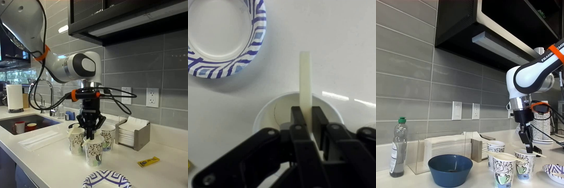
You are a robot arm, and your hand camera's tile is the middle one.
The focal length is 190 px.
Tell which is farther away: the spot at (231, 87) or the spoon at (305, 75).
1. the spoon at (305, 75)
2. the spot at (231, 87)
2. the spot at (231, 87)
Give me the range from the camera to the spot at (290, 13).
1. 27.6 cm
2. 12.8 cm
1. 27.6 cm
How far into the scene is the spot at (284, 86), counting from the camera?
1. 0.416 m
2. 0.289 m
2. 0.289 m
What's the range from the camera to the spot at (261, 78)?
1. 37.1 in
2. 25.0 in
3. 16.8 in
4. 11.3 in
4. 11.3 in
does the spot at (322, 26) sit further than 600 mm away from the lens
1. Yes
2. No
2. No
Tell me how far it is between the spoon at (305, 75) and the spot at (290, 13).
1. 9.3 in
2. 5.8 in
2. 5.8 in
